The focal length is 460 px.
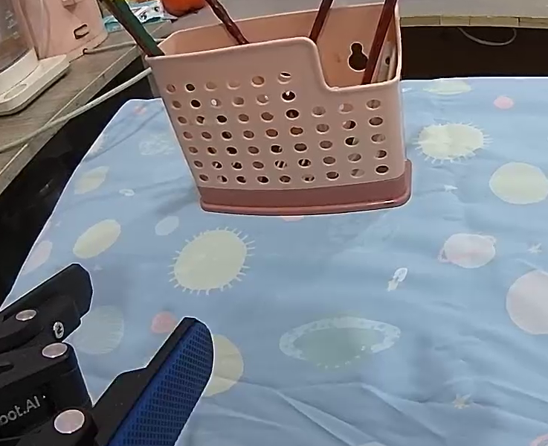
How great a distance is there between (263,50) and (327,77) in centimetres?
8.3

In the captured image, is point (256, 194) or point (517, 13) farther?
point (517, 13)

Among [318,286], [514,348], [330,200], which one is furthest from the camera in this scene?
[330,200]

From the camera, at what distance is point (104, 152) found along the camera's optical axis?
0.551m

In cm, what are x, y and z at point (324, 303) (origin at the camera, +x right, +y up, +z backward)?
(3.2, -5.3, -30.2)

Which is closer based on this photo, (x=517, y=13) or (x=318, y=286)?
(x=318, y=286)

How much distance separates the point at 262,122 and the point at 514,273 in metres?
0.204

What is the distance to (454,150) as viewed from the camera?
38.1cm

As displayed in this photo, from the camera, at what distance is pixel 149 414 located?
0.084m

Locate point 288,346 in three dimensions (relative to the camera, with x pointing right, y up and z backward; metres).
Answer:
(0.007, -0.077, -0.285)

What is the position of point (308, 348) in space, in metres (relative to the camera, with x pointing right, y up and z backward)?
(0.019, -0.077, -0.280)

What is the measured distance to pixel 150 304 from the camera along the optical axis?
0.344 m

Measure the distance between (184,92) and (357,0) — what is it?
1.565 ft

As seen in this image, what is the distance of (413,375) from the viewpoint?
0.804ft

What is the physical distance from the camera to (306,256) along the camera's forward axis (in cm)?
33.8

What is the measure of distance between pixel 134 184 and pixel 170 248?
0.412 ft

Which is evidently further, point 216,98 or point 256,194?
point 256,194

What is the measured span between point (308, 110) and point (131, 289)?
19.8cm

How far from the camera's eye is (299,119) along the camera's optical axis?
0.319 meters

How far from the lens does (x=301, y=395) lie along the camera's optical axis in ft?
0.843

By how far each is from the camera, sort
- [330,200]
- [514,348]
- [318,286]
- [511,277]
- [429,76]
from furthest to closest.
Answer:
[429,76]
[330,200]
[318,286]
[511,277]
[514,348]

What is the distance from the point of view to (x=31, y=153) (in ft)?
1.634

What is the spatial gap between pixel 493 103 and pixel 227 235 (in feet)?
0.966
